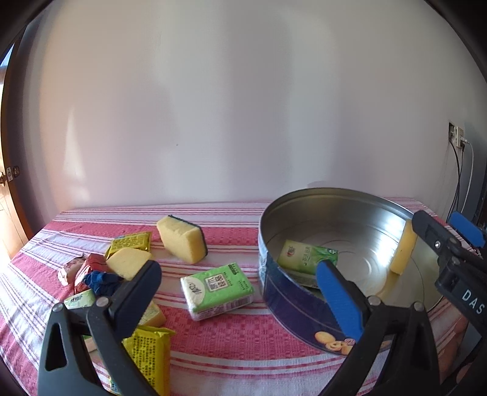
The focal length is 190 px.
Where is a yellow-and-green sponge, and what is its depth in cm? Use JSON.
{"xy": [183, 242], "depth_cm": 22.1}
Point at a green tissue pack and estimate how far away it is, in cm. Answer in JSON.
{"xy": [307, 256], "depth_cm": 19.4}
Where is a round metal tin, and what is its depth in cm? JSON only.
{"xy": [335, 191], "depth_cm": 29.4}
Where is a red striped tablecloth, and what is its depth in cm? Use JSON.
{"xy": [231, 344], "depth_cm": 14.1}
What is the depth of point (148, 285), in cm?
8.5
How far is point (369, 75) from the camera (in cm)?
26.6
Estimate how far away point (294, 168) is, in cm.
38.4
